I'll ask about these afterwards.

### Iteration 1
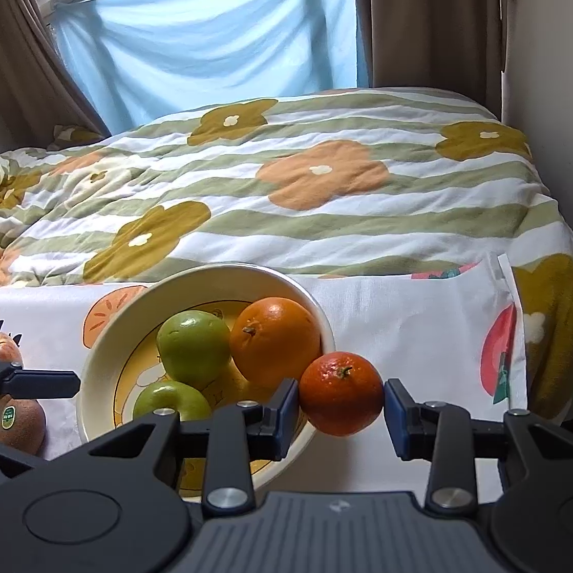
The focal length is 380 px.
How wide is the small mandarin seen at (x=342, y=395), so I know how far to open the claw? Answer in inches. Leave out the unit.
1.2


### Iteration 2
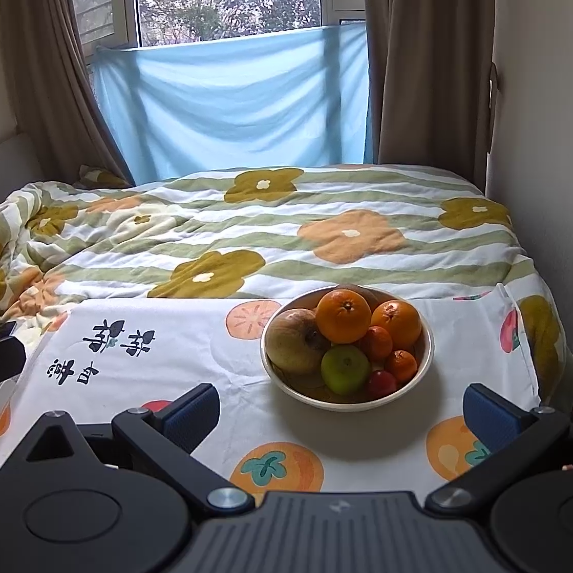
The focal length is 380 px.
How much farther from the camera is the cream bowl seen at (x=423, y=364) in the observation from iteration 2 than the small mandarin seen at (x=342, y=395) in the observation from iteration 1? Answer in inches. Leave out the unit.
10.9

